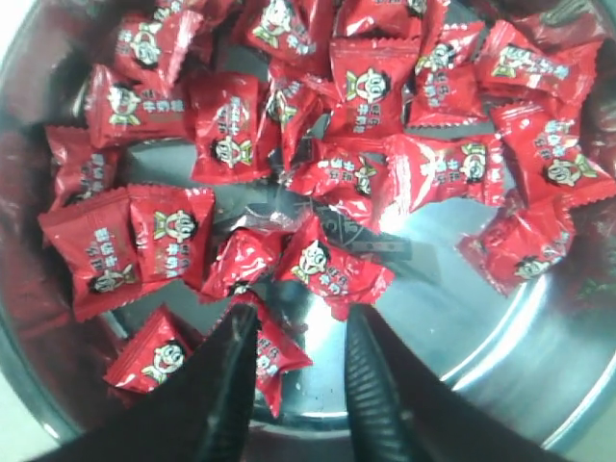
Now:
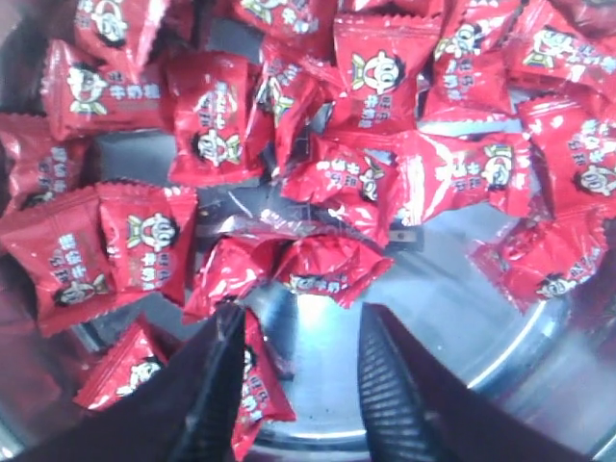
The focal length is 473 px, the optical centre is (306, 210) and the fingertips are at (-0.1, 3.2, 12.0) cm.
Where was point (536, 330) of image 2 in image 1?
[519, 311]
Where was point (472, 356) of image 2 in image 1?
[462, 337]
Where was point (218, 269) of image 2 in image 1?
[233, 257]
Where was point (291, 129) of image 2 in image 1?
[295, 133]
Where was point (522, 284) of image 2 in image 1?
[501, 267]
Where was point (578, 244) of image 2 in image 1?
[549, 230]
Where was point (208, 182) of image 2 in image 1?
[224, 181]
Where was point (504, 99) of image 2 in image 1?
[476, 105]
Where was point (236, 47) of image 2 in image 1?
[248, 68]
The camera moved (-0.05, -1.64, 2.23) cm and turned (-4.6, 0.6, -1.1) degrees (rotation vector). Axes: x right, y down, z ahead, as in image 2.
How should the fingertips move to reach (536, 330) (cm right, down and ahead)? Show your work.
Match in image 1: (519, 311)
Lens distortion: small
With the camera's turn undone = (519, 311) rotated by (4.6, -0.6, 1.1) degrees = (509, 275)
Disparity in y = 275 - 330 = -55 px
Pixels from centre = 275 - 210 = 65 px
Depth = (focal length * move down - pixels from centre * move ahead) / disparity = (473 * (-1.64) - 65 * 2.23) / (-55) = (-775.72 - 144.95) / (-55) = -920.67 / (-55) = 16.7 cm
Right of the camera = (x - centre x) * depth / focal length = (536 - 306) * 16.7 / 473 = 8.1 cm
Down from the camera = (y - centre y) * depth / focal length = (330 - 210) * 16.7 / 473 = 4.2 cm
From the fingertips = (right, down, depth) - fingertips = (8.1, 4.2, 16.7) - (-0.1, 3.2, 12.0) = (8.2, 1.0, 4.7) cm
Is that point where the fingertips would close? no
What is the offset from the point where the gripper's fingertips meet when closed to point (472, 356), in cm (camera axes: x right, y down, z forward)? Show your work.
Match in image 1: (462, 337)
Lens distortion: small
With the camera's turn undone = (462, 337) rotated by (4.6, -0.6, 1.1) degrees = (452, 300)
Disparity in y = 300 - 356 = -56 px
Pixels from centre = 300 - 210 = 90 px
Depth = (focal length * move down - pixels from centre * move ahead) / disparity = (473 * (-1.64) - 90 * 2.23) / (-56) = (-775.72 - 200.7) / (-56) = -976.42 / (-56) = 17.4 cm
Right of the camera = (x - centre x) * depth / focal length = (472 - 306) * 17.4 / 473 = 6.1 cm
Down from the camera = (y - centre y) * depth / focal length = (356 - 210) * 17.4 / 473 = 5.4 cm
From the fingertips = (right, down, depth) - fingertips = (6.1, 5.4, 17.4) - (-0.1, 3.2, 12.0) = (6.2, 2.2, 5.4) cm
Is that point where the fingertips would close? no
